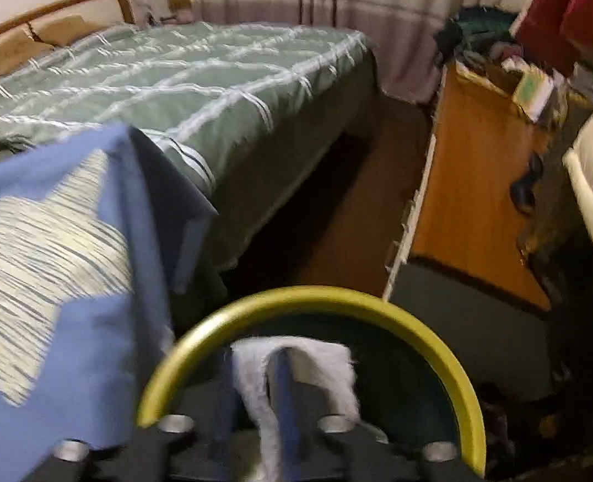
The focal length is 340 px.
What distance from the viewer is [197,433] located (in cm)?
7.2

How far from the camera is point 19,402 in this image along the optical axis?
130 mm

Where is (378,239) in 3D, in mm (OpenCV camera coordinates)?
(347, -10, 1409)

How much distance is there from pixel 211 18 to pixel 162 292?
320.0cm

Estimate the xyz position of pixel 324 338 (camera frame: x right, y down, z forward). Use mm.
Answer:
(25, 81, 274)

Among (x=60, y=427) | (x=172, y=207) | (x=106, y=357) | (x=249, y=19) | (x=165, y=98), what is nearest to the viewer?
(x=60, y=427)

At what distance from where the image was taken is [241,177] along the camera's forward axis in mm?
838

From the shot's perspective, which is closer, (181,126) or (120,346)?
(120,346)

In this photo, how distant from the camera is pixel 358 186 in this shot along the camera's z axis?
1.675 m

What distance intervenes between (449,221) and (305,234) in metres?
0.894

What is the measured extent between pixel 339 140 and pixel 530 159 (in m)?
1.350

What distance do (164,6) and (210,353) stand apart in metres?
3.604

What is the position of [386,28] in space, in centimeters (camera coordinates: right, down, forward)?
(73.7, -163.9, 217.7)

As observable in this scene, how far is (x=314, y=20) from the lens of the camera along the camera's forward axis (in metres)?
2.356

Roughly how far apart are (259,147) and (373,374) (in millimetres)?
715

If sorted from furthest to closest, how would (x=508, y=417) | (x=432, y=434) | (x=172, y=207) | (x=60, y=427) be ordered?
(x=508, y=417)
(x=172, y=207)
(x=432, y=434)
(x=60, y=427)

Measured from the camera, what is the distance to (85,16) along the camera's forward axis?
1.855m

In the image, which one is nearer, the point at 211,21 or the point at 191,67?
the point at 191,67

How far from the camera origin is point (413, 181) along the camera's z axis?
174.8 centimetres

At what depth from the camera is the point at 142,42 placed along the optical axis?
5.263 feet

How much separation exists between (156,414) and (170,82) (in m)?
1.073

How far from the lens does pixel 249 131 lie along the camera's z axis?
78.3cm

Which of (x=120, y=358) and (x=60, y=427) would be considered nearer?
(x=60, y=427)
